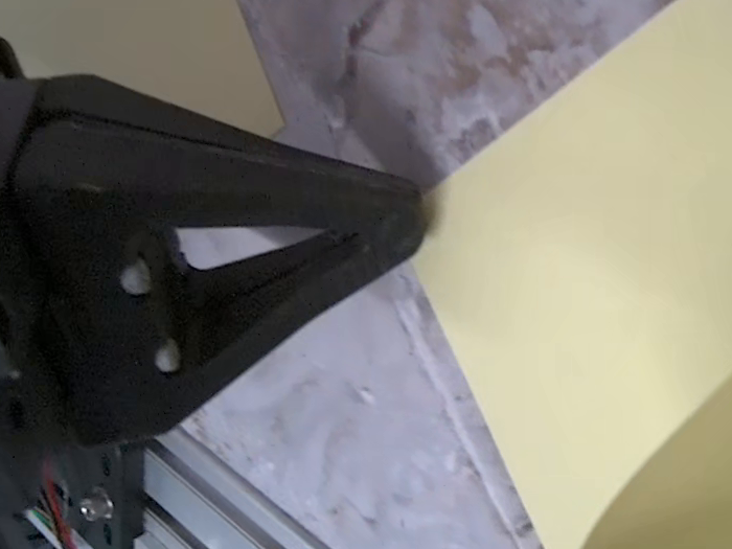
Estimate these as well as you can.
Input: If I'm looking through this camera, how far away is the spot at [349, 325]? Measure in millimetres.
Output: Depth: 217 mm.
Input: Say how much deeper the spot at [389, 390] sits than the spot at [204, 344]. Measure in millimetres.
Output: by 31 mm
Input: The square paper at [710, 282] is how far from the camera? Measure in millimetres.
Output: I'd estimate 128 mm.
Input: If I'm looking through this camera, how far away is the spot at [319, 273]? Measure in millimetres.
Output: About 180 mm.
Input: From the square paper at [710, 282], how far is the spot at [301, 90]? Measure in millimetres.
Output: Estimated: 127 mm.
